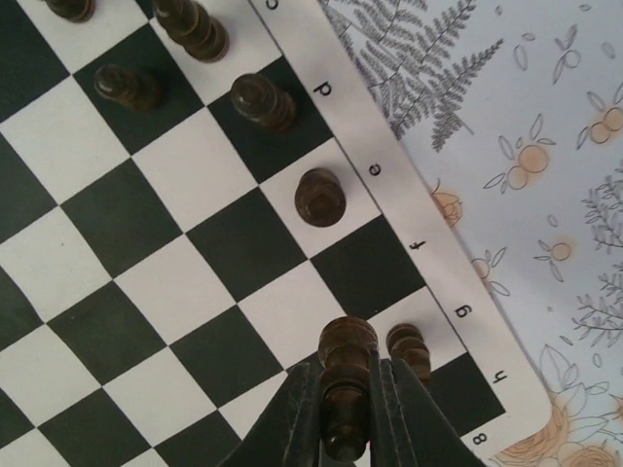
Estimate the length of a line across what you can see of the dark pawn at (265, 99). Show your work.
Physical span ≈ 1.2 cm
Opposite edges: (250, 120), (275, 86)
Span in the image = √((275 - 250)² + (120 - 86)²) = 42 px
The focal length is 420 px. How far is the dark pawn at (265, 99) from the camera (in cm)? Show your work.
Depth = focal length × physical span / span in the image = 420 × 1.2 / 42 = 12.0 cm
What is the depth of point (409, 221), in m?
0.176
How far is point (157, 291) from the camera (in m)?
0.179
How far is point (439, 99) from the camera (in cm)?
16.9
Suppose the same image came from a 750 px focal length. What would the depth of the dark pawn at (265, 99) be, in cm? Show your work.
Depth = focal length × physical span / span in the image = 750 × 1.2 / 42 = 21.4 cm
